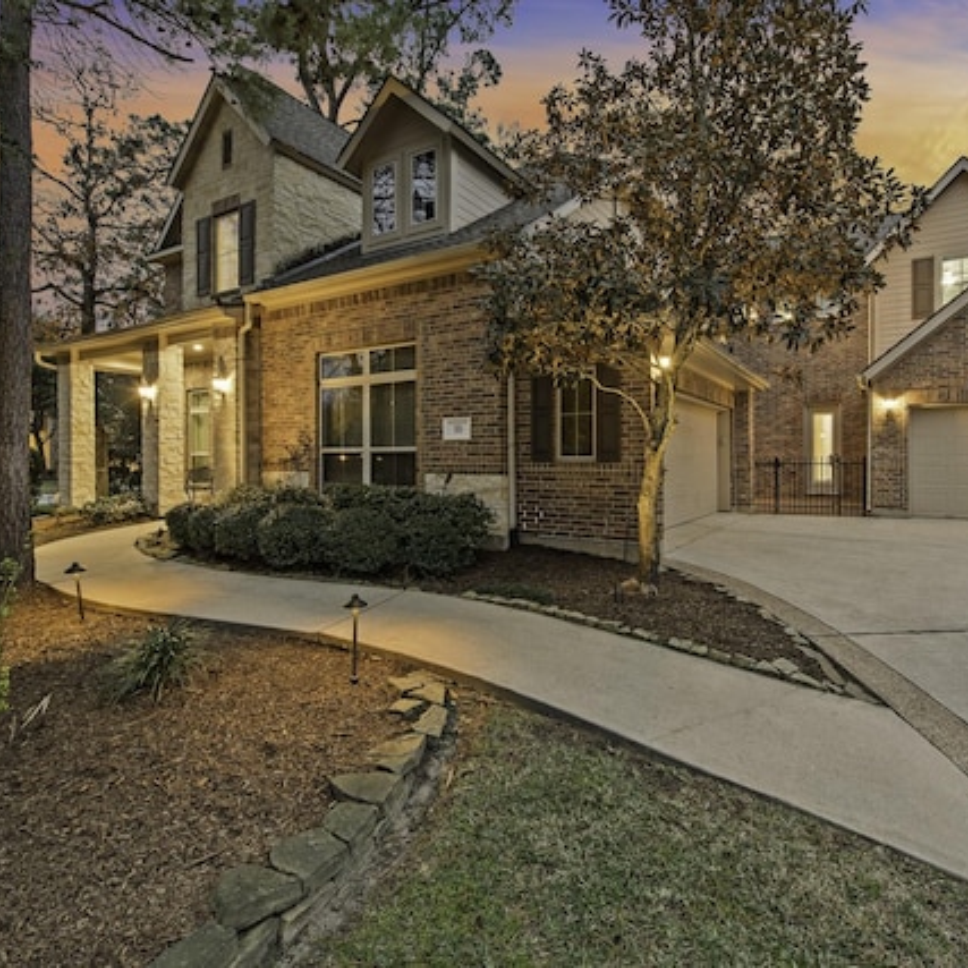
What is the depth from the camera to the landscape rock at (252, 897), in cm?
206.6
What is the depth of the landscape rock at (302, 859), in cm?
226.8
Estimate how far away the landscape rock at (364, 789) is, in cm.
271.4
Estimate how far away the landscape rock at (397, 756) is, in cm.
301.7
